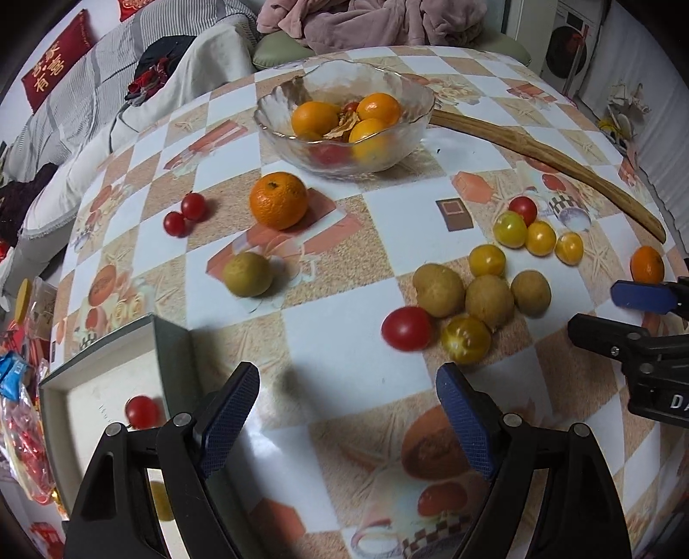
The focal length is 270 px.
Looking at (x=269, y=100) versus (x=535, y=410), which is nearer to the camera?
(x=535, y=410)

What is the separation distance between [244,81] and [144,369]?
0.359 metres

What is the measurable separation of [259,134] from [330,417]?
9.58 inches

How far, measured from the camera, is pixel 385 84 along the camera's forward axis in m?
0.171

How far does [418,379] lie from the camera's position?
12.4 centimetres

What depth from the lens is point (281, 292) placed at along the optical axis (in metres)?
0.148

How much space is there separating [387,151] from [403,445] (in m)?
0.162

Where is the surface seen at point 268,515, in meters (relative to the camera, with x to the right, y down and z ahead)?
(-0.043, 0.120, 0.102)

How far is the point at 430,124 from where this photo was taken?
19.4cm

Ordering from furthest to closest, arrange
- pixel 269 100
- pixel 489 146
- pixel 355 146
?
pixel 489 146 → pixel 269 100 → pixel 355 146

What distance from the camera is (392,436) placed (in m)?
0.115

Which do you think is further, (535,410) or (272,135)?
(272,135)

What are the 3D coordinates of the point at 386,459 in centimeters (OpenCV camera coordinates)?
(1.9, 8.1, 11.1)

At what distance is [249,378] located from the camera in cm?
9.8

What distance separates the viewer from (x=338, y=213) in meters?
0.164

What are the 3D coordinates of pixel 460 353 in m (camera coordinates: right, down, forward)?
(0.052, 0.027, 0.111)

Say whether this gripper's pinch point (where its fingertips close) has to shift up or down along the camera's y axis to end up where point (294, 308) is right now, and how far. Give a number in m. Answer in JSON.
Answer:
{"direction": "up", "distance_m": 0.027}

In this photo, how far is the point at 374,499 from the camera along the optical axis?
10.3cm

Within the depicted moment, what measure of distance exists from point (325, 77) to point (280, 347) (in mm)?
222

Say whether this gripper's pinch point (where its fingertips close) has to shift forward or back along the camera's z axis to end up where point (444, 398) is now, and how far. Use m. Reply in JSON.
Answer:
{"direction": "back", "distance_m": 0.033}

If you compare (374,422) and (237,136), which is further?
(237,136)

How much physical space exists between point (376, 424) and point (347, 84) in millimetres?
260

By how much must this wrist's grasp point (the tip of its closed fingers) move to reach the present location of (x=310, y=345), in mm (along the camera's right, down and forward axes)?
(-19, -8, 5)

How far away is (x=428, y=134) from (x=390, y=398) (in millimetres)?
203

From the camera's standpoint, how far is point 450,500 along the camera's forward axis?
98 millimetres

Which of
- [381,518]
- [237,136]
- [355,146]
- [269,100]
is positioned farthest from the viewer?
[237,136]

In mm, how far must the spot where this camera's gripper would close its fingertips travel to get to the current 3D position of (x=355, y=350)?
8
